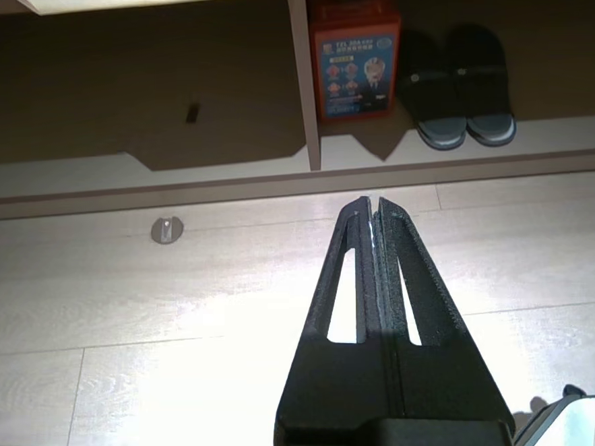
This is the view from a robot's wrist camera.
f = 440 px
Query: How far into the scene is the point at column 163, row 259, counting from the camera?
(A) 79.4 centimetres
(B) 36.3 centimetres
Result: A
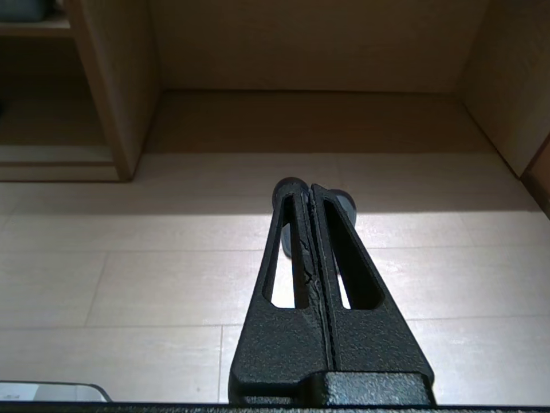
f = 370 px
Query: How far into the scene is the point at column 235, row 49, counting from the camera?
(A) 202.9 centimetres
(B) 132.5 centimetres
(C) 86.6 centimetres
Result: B
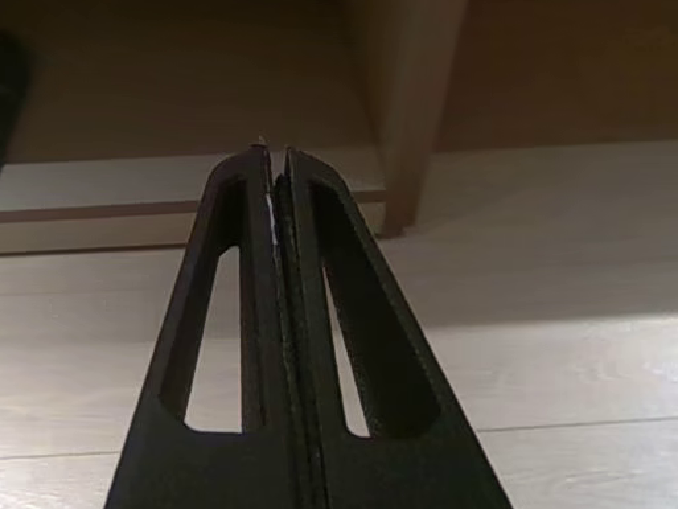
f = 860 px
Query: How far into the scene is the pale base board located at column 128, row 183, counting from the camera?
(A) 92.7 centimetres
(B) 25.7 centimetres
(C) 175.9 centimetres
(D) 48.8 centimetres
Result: A
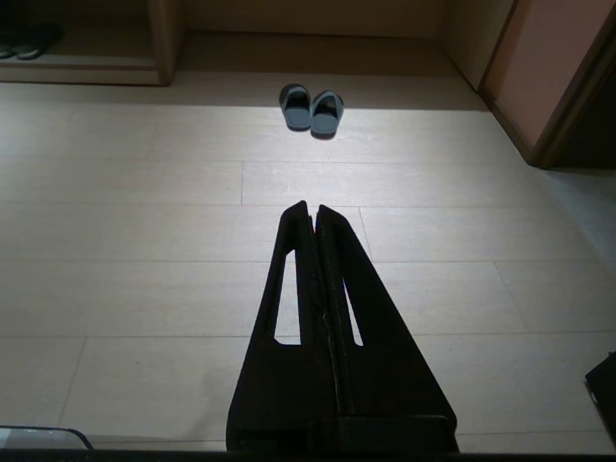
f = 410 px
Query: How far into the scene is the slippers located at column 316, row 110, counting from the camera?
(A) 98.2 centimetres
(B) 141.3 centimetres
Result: B
